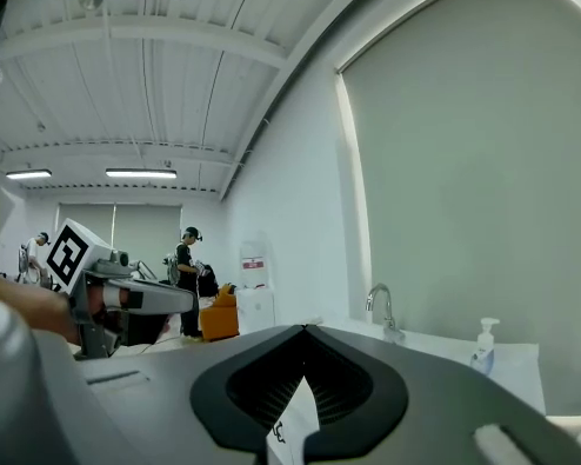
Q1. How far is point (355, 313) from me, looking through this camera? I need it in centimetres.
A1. 81.4 centimetres, roughly.

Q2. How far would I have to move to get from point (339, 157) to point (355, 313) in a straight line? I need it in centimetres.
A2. approx 84.5 centimetres

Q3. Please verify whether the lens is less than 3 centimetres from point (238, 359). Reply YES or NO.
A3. NO.

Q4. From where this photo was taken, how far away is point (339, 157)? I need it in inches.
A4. Depth: 36.5 inches.

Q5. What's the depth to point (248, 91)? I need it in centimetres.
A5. About 162.4 centimetres.

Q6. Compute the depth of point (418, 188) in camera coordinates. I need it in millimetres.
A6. The camera is 663 millimetres from point (418, 188).

